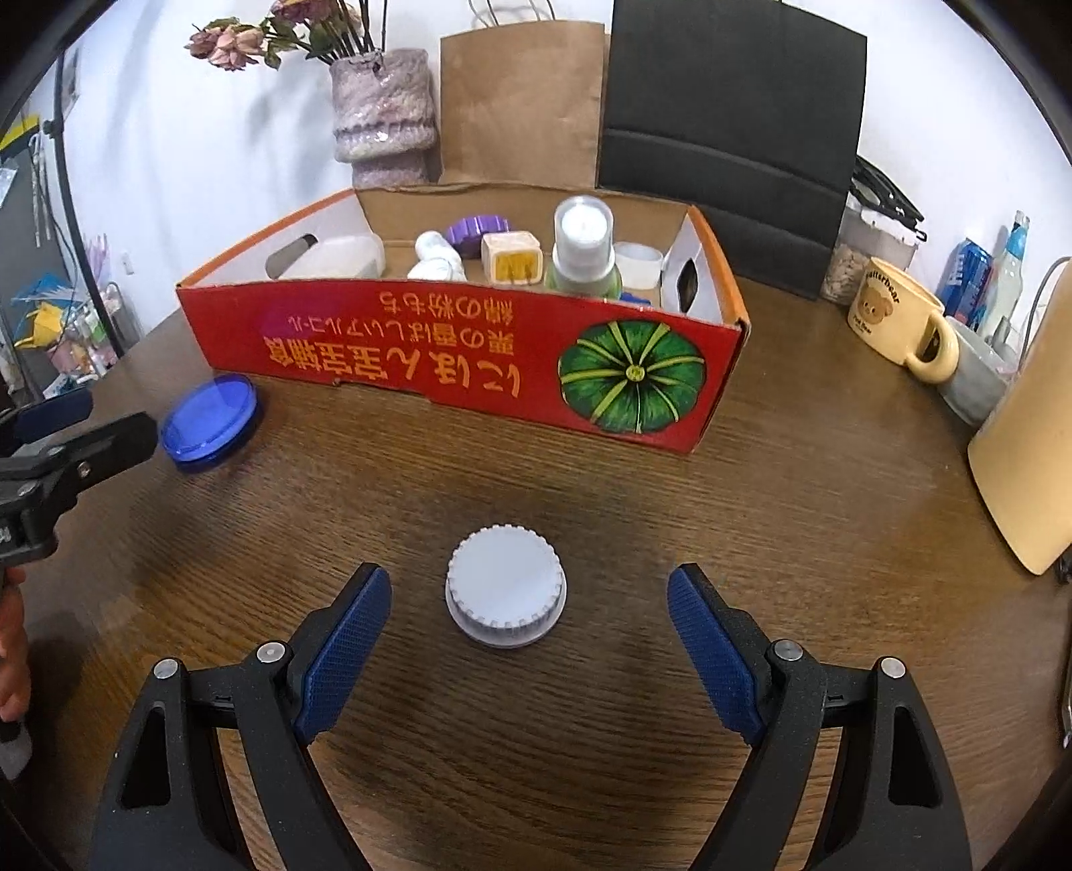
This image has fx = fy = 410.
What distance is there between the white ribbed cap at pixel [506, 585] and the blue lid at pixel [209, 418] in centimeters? Around 18.5 centimeters
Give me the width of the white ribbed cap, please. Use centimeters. Around 3.8 centimeters
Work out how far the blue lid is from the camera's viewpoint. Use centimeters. Around 17.3 centimeters
